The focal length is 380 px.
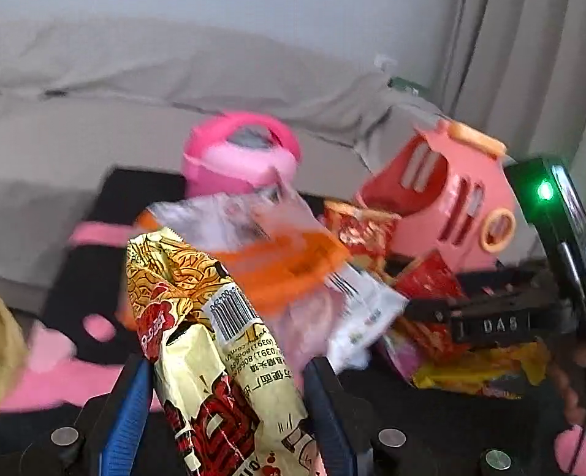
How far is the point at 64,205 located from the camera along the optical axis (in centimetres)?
56.5

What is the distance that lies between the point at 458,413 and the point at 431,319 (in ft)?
0.335

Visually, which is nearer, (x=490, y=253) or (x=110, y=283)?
(x=110, y=283)

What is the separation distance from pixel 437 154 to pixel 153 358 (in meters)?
0.372

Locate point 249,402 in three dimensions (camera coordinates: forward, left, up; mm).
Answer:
(104, 12, -49)

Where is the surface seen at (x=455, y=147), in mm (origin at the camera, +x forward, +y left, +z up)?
(392, -186, 102)

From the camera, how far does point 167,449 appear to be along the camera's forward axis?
18.3cm

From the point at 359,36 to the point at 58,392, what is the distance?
4.656 feet

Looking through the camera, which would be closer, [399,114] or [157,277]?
[157,277]

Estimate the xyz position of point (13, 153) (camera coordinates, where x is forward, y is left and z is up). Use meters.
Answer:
(0.601, 0.556, 0.188)

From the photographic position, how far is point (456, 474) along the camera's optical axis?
0.066 metres

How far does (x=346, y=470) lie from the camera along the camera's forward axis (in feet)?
0.229

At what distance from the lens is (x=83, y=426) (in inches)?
2.70

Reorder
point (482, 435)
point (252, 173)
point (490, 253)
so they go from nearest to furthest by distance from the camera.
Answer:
point (482, 435) < point (252, 173) < point (490, 253)

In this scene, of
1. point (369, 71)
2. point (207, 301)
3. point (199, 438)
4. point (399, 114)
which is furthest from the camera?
point (369, 71)

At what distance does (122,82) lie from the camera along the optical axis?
1.008m

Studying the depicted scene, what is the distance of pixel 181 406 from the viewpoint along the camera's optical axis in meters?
0.099

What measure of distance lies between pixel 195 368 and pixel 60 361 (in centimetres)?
15.7

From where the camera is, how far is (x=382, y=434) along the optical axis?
0.076 metres

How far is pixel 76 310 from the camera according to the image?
24.2cm

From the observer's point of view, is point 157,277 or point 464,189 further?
point 464,189

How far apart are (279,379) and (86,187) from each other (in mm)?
590
